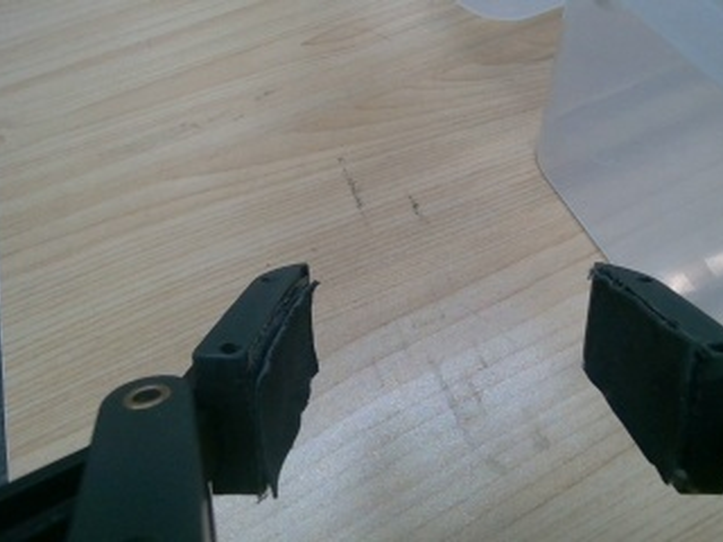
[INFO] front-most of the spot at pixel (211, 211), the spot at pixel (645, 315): The spot at pixel (645, 315).
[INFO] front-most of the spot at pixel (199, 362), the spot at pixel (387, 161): The spot at pixel (199, 362).
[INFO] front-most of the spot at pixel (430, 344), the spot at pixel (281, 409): The spot at pixel (281, 409).
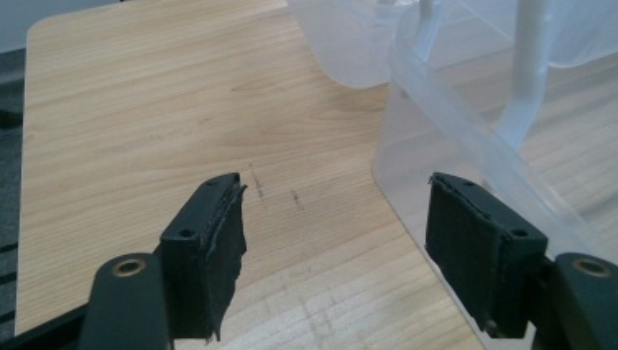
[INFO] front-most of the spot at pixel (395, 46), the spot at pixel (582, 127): The spot at pixel (395, 46).
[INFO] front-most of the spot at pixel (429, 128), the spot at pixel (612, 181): The spot at pixel (429, 128).
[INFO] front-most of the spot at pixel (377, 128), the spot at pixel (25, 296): The spot at pixel (25, 296).
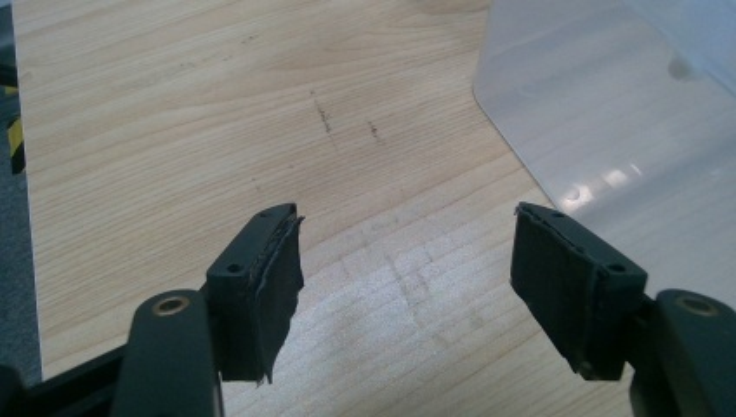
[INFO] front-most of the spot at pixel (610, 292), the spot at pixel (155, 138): The spot at pixel (610, 292).
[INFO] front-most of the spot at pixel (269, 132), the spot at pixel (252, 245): The spot at pixel (252, 245).
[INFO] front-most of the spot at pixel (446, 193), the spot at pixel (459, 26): The spot at pixel (446, 193).
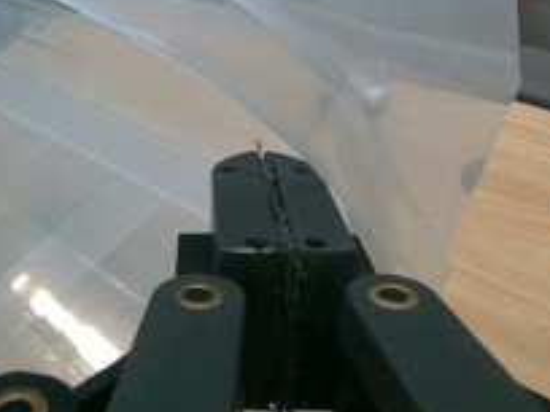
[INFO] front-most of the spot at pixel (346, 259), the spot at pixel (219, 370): The spot at pixel (219, 370).
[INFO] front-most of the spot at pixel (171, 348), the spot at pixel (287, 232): The spot at pixel (171, 348).
